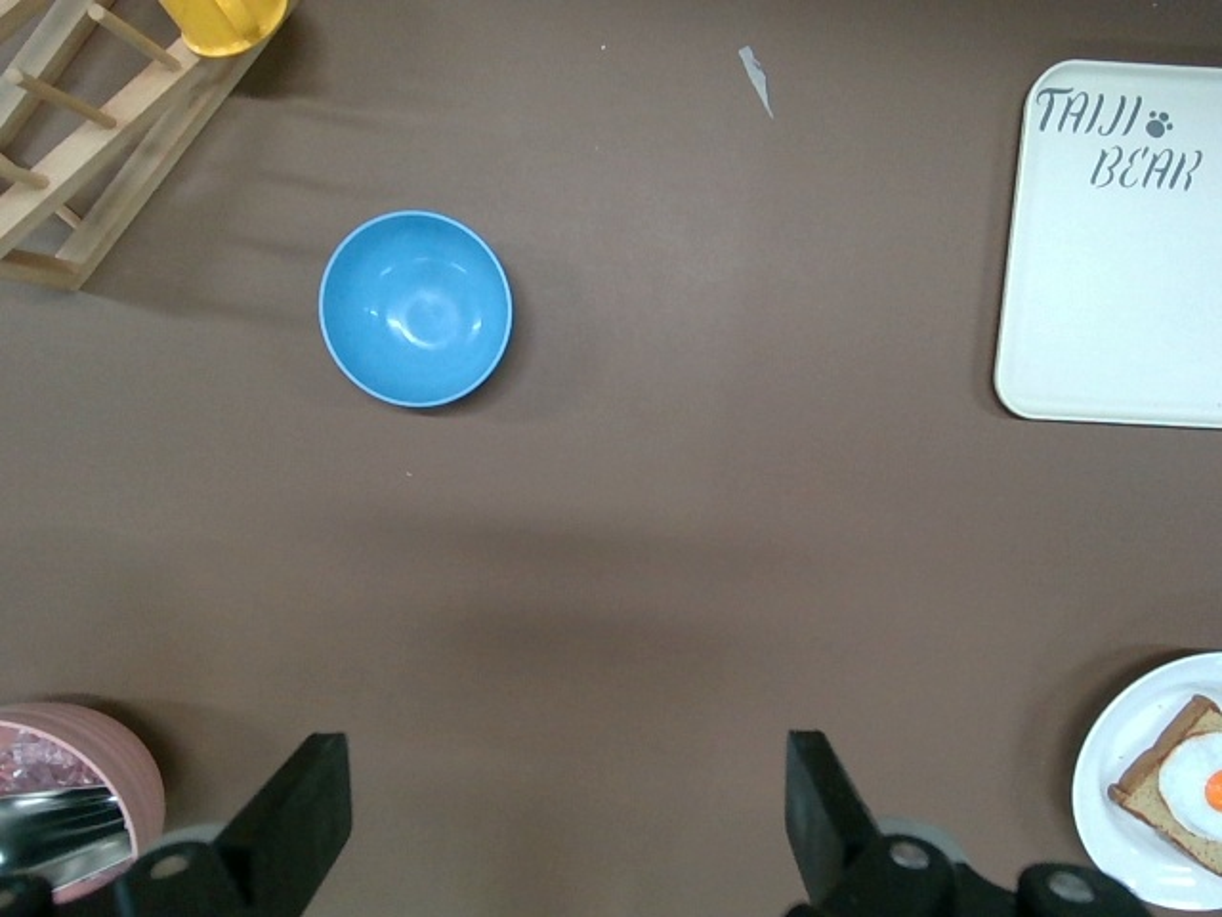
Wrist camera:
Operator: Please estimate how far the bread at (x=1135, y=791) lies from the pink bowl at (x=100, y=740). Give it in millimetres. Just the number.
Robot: 789
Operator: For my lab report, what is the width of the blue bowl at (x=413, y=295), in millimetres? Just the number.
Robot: 133
